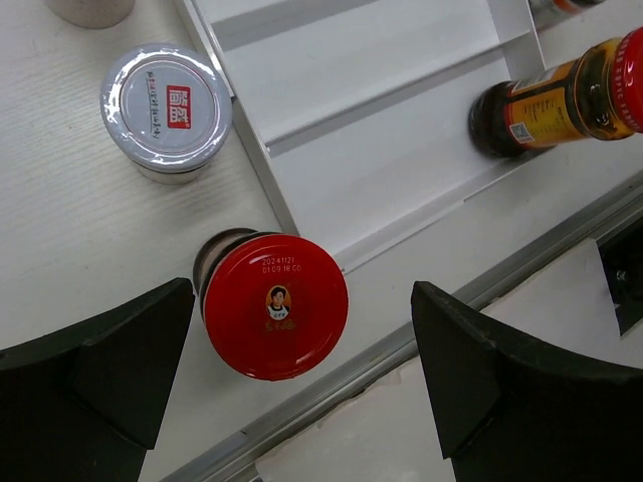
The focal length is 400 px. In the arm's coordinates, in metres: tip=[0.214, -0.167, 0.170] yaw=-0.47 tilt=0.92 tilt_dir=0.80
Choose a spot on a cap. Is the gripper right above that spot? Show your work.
Cap: pixel (275, 298)
Spot straight below the gripper: (283, 282)
Gap right in the picture ≈ -0.003 m
Gap up in the picture ≈ -0.007 m
Picture right, in the arm's axes = (cos(yaw), sin(yaw)) = (cos(-0.47), sin(-0.47)) = (0.892, -0.453)
Picture up, in the arm's axes = (-sin(yaw), cos(yaw)) = (0.453, 0.892)
Move = gap right × picture right + gap up × picture up = -0.003 × (0.892, -0.453) + (-0.007) × (0.453, 0.892) = (-0.006, -0.005) m
Goal = tip + move = (0.214, -0.167) + (-0.006, -0.005) = (0.208, -0.172) m
Length of the move = √((-0.006)² + (-0.005)²) = 0.008 m
Lined up (within 0.02 m)? 0.008 < 0.02, so yes
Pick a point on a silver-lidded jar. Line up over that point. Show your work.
Silver-lidded jar: pixel (166, 105)
Spot straight below the gripper: (283, 282)
Gap right in the picture ≈ -0.047 m
Gap up in the picture ≈ 0.082 m
Picture right, in the arm's axes = (cos(yaw), sin(yaw)) = (cos(-0.47), sin(-0.47)) = (0.892, -0.453)
Picture up, in the arm's axes = (-sin(yaw), cos(yaw)) = (0.453, 0.892)
Move = gap right × picture right + gap up × picture up = -0.047 × (0.892, -0.453) + 0.082 × (0.453, 0.892) = (-0.005, 0.094) m
Goal = tip + move = (0.214, -0.167) + (-0.005, 0.094) = (0.209, -0.073) m
Length of the move = √((-0.005)² + 0.094²) = 0.094 m
Lined up to begin with (within 0.02 m)? 0.094 ≥ 0.02, so no
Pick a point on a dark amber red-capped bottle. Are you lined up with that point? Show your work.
Dark amber red-capped bottle: pixel (588, 97)
Spot straight below the gripper: (283, 282)
Gap right in the picture ≈ 0.208 m
Gap up in the picture ≈ 0.109 m
Picture right, in the arm's axes = (cos(yaw), sin(yaw)) = (cos(-0.47), sin(-0.47)) = (0.892, -0.453)
Picture up, in the arm's axes = (-sin(yaw), cos(yaw)) = (0.453, 0.892)
Move = gap right × picture right + gap up × picture up = 0.208 × (0.892, -0.453) + 0.109 × (0.453, 0.892) = (0.235, 0.003) m
Goal = tip + move = (0.214, -0.167) + (0.235, 0.003) = (0.449, -0.164) m
Length of the move = √(0.235² + 0.003²) = 0.235 m
Lined up (within 0.02 m)? 0.235 ≥ 0.02, so no
